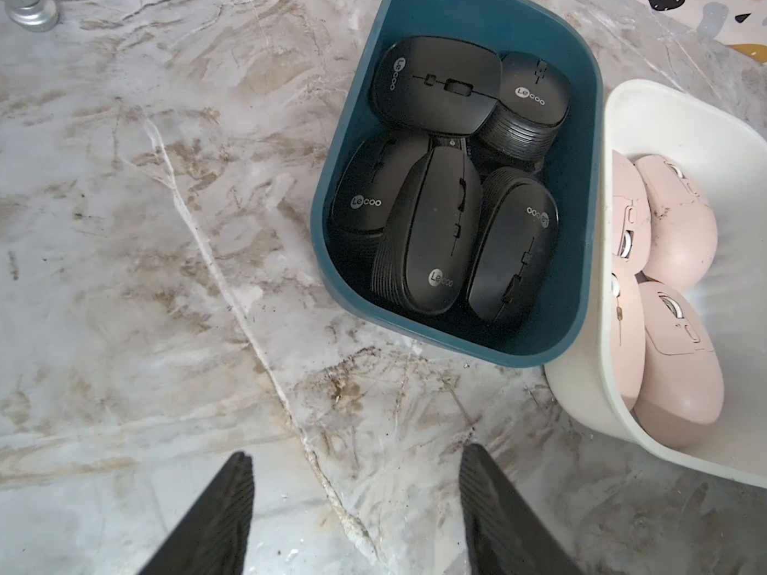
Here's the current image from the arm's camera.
**Question:** what's the in-plane offset to the teal bin at 439,1 from the tool tip's line
[cm]
**Answer:** The in-plane displacement between the gripper axis and the teal bin at 439,1 amounts to 6.5 centimeters to the right and 12.4 centimeters up.

**Question:** For pointing straight at the black mouse at 519,208, is the needed shift up or down in the camera frame?
**Answer:** For the fingers to point right at the black mouse at 519,208, the wrist-cam view says move up.

**Question:** How much do the fingers need to go left or right to get in line with the black mouse at 519,208 (cm)?
**Answer:** The left-right offset of the black mouse at 519,208 with respect to the end effector is 10.2 centimeters to the right.

**Question:** Relative to the gripper, is the pink mouse at 683,391 on the left? (Y/N)
**Answer:** N

**Question:** how far in front of the tool tip is the pink mouse at 683,391, along the approach
[cm]
**Answer:** The fingertips would come level with the pink mouse at 683,391 after a forward move of 12.0 centimeters.

